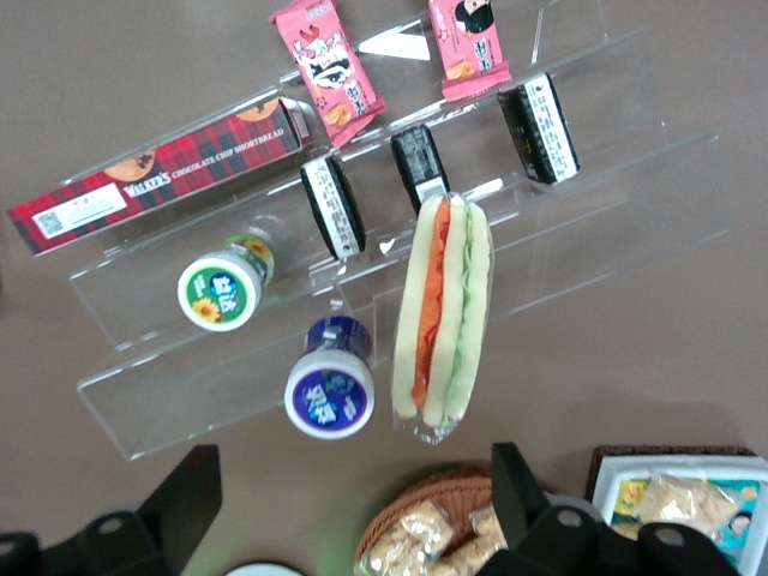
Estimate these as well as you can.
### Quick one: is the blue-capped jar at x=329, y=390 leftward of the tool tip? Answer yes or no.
Yes.

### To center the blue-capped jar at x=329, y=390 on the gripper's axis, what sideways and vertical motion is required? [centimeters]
The alignment correction needed for the blue-capped jar at x=329, y=390 in the end effector's frame is 2.7 cm left and 2.4 cm down.

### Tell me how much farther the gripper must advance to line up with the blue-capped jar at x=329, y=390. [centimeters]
The fingertips would come level with the blue-capped jar at x=329, y=390 after a forward move of 12.3 cm.

